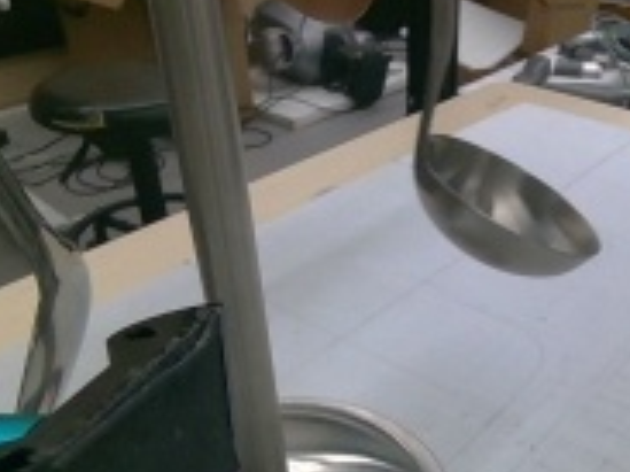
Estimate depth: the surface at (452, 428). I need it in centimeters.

Approximately 33.8 cm

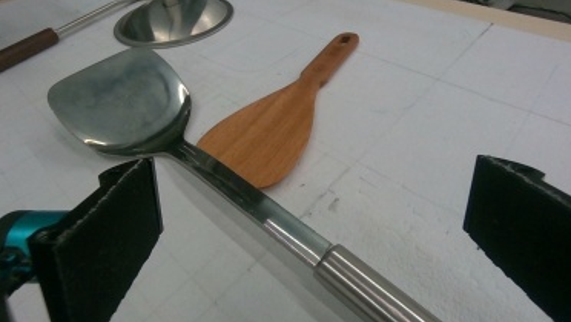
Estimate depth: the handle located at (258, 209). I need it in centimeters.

Approximately 19.3 cm

